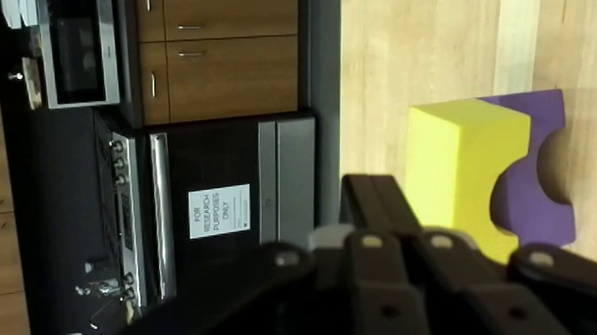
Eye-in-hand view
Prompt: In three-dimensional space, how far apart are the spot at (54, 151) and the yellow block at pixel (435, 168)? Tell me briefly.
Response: approx 2.75 meters

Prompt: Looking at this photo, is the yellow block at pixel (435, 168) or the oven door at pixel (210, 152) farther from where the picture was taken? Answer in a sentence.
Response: The oven door is the more distant one.

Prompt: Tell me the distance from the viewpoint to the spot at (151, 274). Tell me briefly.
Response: About 2.50 meters.

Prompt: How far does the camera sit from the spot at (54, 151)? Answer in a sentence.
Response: Its depth is about 2.74 meters.

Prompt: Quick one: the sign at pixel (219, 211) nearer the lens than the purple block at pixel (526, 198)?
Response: no

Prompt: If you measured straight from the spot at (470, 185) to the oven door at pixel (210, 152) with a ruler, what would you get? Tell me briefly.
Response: Around 2.37 meters, point to point.

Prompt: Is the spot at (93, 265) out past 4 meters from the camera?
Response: no

